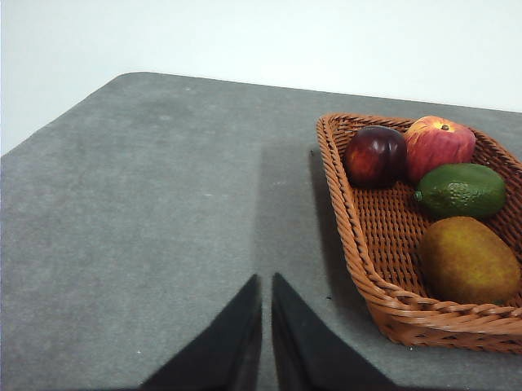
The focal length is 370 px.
> open gripper how much for the dark purple round fruit at column 373, row 159 (cm)? Roughly is fine.
about 6 centimetres
> The dark purple round fruit at column 373, row 159 — depth (cm)? Roughly is fine.
about 36 centimetres
